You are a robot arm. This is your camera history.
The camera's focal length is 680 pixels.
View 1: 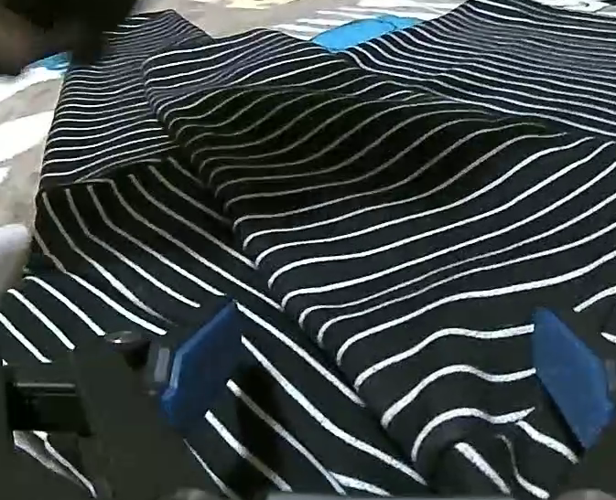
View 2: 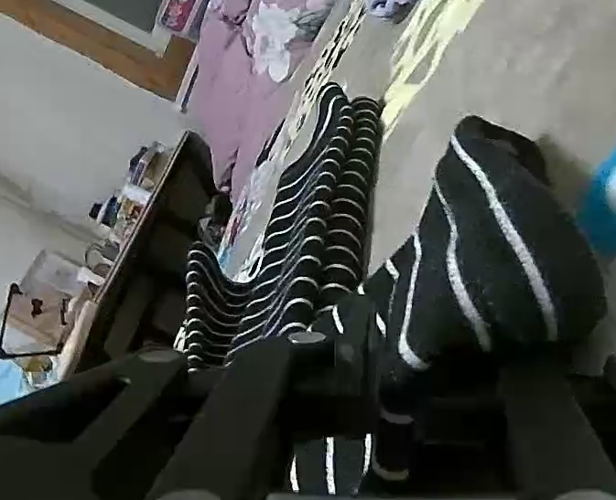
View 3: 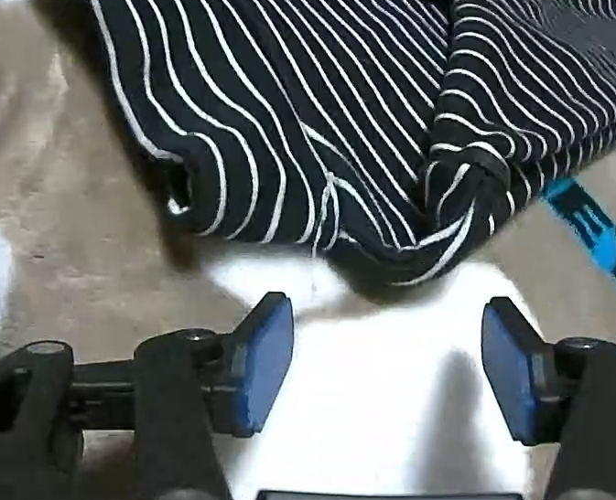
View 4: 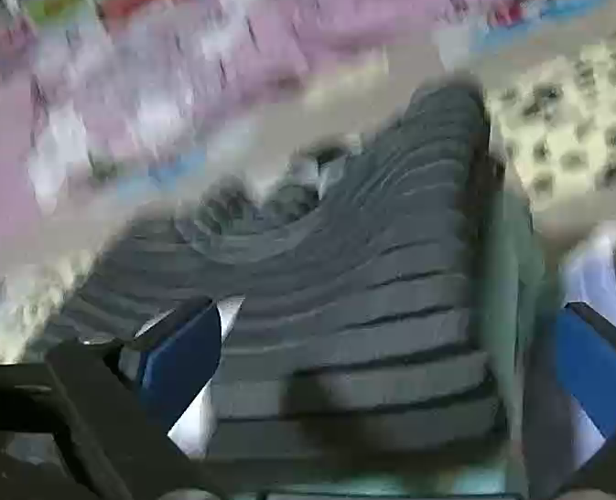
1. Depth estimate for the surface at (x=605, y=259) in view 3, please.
Approx. 23.8 cm.
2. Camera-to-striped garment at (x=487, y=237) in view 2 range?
Approx. 9.4 cm.
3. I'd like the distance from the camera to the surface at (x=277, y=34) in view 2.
Approx. 150.7 cm.
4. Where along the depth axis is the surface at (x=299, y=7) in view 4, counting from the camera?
Approx. 115.2 cm.
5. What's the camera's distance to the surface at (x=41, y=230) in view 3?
Approx. 14.5 cm.
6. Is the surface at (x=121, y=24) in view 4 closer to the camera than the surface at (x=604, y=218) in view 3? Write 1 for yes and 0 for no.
0
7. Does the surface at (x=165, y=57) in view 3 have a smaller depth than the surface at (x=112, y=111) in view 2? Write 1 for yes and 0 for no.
1
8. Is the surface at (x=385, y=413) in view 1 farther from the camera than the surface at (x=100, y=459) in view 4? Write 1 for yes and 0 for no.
1
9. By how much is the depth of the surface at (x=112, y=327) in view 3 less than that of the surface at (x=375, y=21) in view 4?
93.5 cm.
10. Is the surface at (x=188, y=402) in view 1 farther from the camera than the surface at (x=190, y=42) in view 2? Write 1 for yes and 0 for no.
0
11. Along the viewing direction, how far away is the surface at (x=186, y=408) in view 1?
Approx. 9.7 cm.
